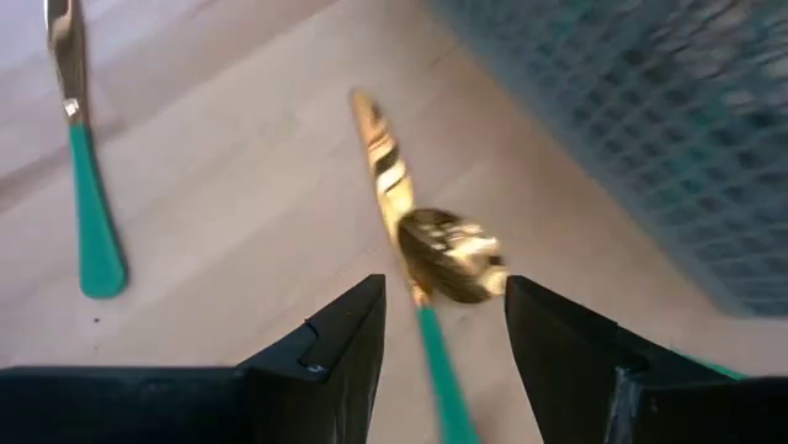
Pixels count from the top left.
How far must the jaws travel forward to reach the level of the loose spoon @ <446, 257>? Approx. 3.4 inches
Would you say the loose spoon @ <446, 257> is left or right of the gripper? Right
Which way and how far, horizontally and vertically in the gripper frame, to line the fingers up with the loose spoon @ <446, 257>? 0.5 inches to the right, 1.1 inches down
